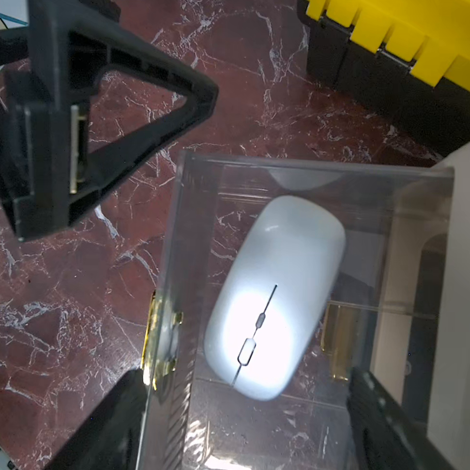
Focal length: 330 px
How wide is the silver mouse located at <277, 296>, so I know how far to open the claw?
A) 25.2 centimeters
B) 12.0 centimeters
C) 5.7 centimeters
C) 5.7 centimeters
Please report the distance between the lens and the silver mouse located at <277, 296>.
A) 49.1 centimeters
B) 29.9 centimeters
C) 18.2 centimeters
C) 18.2 centimeters
